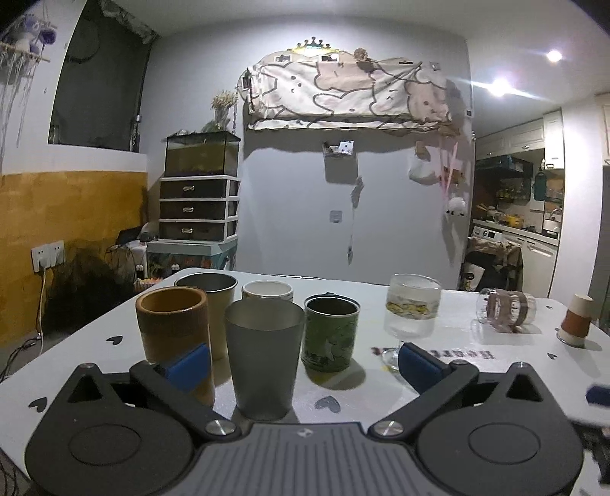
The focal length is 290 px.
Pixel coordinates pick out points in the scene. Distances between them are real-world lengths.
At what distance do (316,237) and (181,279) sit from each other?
3.251 ft

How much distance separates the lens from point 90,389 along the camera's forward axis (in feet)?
0.234

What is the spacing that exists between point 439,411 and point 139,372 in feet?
0.313

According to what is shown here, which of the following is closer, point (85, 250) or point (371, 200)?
point (85, 250)

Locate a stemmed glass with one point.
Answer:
(412, 311)

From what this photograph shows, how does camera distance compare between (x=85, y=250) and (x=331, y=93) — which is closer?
(x=85, y=250)

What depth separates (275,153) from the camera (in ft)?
3.969

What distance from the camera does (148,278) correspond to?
110.3cm

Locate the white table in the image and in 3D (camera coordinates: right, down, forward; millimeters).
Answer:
(395, 398), at (107, 141, 303)

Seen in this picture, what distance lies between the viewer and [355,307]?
372 mm

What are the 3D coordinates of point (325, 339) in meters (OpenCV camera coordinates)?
(0.025, 0.074, 0.343)

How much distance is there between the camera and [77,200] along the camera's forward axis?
0.842 metres

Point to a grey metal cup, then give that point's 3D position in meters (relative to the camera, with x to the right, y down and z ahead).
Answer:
(263,355), at (-0.034, 0.064, 0.233)

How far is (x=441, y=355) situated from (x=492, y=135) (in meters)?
3.214

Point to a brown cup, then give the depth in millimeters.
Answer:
(171, 324), 221 millimeters

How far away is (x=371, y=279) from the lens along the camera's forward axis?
132.5 centimetres

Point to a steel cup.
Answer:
(207,293)

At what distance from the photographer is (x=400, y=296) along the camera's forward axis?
0.338 m

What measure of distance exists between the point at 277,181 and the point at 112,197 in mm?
786

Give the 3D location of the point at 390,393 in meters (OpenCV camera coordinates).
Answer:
(0.104, 0.138, 0.313)

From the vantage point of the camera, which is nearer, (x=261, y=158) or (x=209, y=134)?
(x=209, y=134)

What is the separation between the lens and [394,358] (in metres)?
0.379

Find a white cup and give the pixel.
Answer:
(266, 292)
